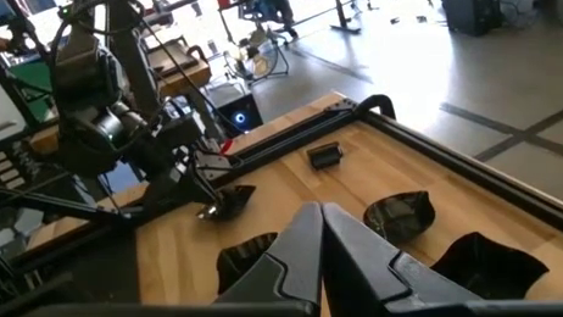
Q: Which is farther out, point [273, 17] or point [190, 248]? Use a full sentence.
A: Of point [273, 17] and point [190, 248], the camera is farther from point [273, 17].
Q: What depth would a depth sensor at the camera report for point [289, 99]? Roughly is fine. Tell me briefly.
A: By my estimate, point [289, 99] is 11 feet from the camera.
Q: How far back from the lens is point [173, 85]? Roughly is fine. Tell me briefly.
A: By my estimate, point [173, 85] is 5 feet from the camera.
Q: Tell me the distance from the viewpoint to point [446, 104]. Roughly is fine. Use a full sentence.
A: The estimated depth of point [446, 104] from the camera is 8 feet.
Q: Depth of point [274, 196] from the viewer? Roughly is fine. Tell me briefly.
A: Along the camera's viewing axis, point [274, 196] is 2 feet out.
